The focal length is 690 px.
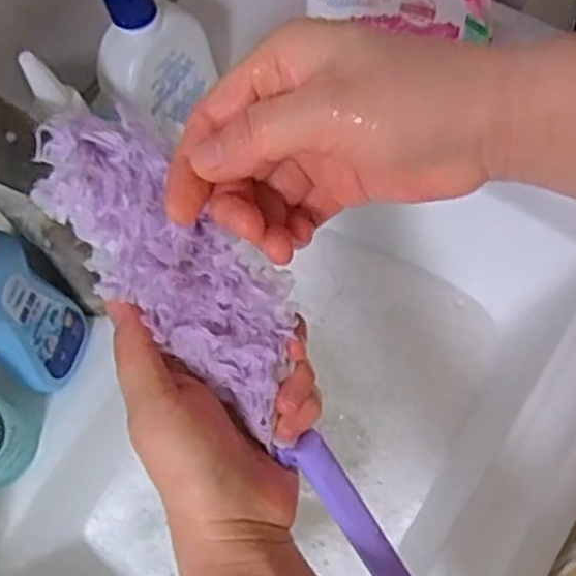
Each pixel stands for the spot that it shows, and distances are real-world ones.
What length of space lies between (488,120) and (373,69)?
0.046 metres

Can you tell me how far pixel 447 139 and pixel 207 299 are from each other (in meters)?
0.125

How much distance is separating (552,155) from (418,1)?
0.357 meters

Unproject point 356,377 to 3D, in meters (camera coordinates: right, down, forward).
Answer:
(0.065, 0.085, 0.625)

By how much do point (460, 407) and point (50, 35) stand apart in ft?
1.354

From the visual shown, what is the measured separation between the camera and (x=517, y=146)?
274mm

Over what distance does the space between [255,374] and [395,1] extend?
39.5 centimetres

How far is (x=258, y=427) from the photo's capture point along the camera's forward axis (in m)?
0.324

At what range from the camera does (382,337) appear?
0.637 m

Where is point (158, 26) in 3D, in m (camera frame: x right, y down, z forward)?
(-0.080, -0.166, 0.529)

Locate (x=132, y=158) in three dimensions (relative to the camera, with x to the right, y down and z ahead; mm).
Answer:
(-61, -49, 316)

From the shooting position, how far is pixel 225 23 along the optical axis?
630 mm

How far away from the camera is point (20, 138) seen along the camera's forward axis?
0.419m

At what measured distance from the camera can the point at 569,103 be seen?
26.5 centimetres

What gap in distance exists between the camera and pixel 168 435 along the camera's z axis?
0.954ft

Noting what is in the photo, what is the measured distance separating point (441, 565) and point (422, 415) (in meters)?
0.164

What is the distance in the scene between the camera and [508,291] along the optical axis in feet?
2.092

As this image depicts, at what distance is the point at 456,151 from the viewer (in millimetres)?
270
